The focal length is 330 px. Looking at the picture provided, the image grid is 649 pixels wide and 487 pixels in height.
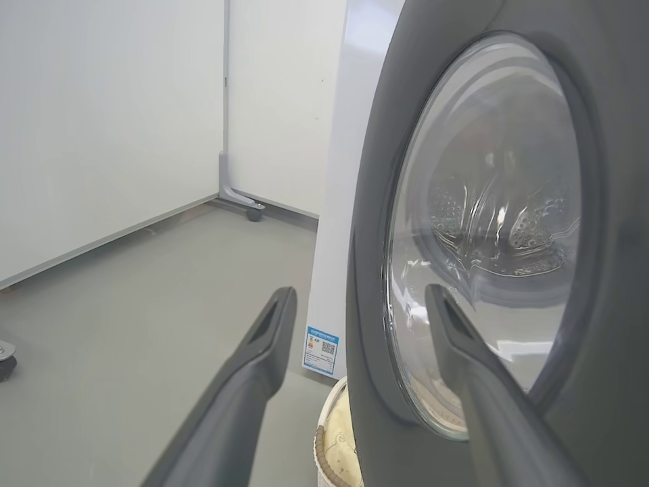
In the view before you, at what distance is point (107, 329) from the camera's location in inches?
29.62

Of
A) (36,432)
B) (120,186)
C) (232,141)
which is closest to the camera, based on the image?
(36,432)

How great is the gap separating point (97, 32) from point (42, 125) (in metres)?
0.26

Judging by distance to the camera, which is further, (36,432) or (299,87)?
(299,87)

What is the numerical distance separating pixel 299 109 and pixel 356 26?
0.77 m

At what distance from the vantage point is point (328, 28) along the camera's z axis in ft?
3.32

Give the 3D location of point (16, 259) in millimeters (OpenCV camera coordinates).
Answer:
(-737, 38, 832)

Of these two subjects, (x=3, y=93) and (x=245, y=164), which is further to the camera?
(x=245, y=164)

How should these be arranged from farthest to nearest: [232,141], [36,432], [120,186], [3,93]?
1. [232,141]
2. [120,186]
3. [3,93]
4. [36,432]

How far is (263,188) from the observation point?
132.0 cm

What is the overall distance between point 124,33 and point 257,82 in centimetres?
39.8

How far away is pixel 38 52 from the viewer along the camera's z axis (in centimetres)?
74.2

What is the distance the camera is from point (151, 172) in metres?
1.09

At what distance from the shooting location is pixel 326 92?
108.2 cm

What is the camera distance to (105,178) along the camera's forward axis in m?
0.97

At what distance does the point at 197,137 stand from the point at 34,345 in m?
0.78

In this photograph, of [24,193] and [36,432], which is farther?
[24,193]

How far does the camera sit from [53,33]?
754 millimetres

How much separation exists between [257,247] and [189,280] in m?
0.28

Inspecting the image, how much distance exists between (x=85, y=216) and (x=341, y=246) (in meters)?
0.81

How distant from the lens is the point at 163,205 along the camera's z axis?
3.922 feet

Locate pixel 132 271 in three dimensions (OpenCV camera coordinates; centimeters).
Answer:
(-53.5, 8.2, 96.6)

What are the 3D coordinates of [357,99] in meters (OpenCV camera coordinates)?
(0.044, -0.184, 0.435)
